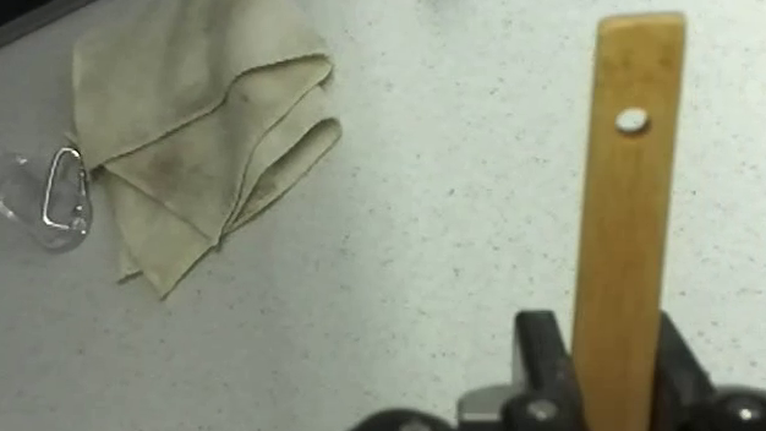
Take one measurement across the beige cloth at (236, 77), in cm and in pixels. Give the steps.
True size ≈ 14.4 cm
Opposite edges: (104, 181), (308, 22)
Size in pixels = √((308 − 104)² + (181 − 22)²) = 259 px
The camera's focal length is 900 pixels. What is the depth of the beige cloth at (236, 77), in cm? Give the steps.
Depth = focal length × true size ÷ size in pixels = 900 × 14.4 ÷ 259 = 50.0 cm
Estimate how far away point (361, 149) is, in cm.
44.5
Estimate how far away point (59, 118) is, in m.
0.546
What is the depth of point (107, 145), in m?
0.503
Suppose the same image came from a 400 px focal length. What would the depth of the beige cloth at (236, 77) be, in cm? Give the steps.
Depth = focal length × true size ÷ size in pixels = 400 × 14.4 ÷ 259 = 22.2 cm
